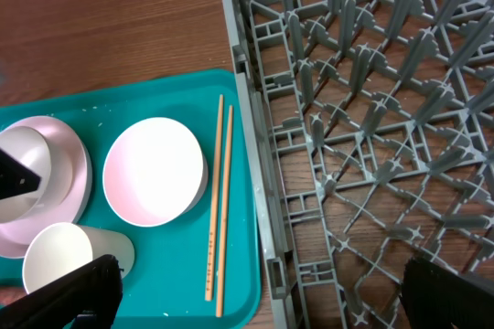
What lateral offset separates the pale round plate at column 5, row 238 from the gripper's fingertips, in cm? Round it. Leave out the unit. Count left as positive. +34
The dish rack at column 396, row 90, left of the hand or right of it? right
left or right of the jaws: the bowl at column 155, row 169 left
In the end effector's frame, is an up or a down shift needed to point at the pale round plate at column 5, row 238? down
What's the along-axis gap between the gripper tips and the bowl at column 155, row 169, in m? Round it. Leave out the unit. 0.25
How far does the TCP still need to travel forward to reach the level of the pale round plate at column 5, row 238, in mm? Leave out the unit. 237
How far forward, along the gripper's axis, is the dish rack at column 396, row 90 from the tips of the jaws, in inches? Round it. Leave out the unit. 10
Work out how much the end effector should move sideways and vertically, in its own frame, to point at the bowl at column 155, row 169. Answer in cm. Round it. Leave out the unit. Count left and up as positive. [+13, -9]
